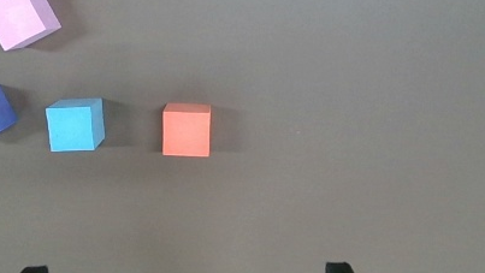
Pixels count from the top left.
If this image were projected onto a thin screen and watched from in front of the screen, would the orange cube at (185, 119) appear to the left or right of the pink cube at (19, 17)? right
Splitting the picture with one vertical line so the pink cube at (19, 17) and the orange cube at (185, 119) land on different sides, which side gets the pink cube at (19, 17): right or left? left
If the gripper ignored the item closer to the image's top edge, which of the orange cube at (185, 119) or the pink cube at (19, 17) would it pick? the orange cube
